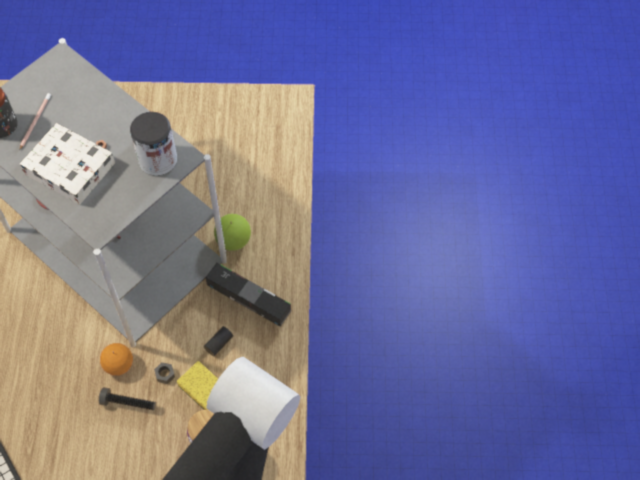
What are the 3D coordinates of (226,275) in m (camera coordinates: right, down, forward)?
(-0.207, 0.079, 2.259)

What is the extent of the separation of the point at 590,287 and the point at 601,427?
42.6cm

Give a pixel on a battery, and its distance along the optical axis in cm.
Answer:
(218,341), 219.1 cm

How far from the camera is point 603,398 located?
2814mm

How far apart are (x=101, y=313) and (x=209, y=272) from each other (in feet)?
0.833

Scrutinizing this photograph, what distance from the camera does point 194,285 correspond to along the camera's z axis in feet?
7.499

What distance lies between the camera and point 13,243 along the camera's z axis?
2.343 m

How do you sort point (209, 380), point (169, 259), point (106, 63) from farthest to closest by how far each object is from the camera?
point (106, 63) → point (169, 259) → point (209, 380)

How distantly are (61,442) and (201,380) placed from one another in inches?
12.34

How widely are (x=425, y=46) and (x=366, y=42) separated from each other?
0.198 metres

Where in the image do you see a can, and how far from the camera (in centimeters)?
(153, 143), 183.9 centimeters

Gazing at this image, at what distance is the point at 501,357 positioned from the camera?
2.873 m

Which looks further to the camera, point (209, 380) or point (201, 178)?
point (201, 178)

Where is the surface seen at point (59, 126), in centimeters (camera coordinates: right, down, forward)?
(-49.6, -21.6, 194.3)

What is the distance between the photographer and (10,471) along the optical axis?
206.8cm

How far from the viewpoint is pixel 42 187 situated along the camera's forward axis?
191.8cm

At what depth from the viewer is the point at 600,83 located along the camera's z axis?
3349 millimetres

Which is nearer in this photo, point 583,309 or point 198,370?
point 198,370

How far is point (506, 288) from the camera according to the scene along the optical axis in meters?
2.979
